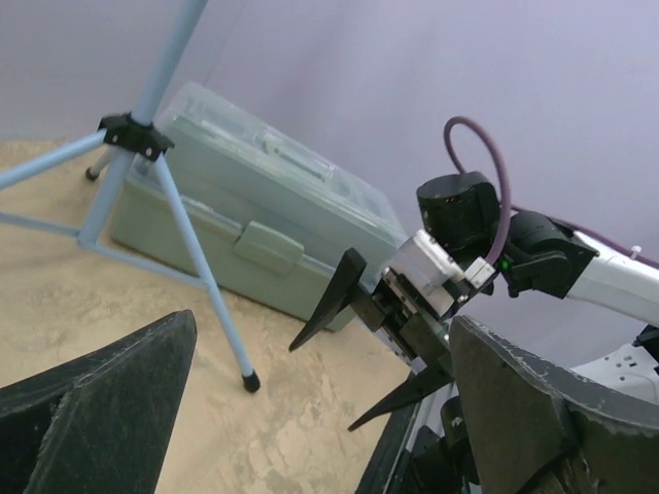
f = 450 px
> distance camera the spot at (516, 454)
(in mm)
91 mm
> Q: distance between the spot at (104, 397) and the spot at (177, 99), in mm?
589 mm
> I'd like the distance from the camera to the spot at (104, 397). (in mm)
92 mm
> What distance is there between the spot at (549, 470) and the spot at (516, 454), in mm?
14 mm
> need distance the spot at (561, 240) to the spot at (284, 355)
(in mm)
414 mm
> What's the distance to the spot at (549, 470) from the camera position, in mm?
77 mm
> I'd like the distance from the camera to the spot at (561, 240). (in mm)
402 mm
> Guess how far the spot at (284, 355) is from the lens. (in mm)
658 mm
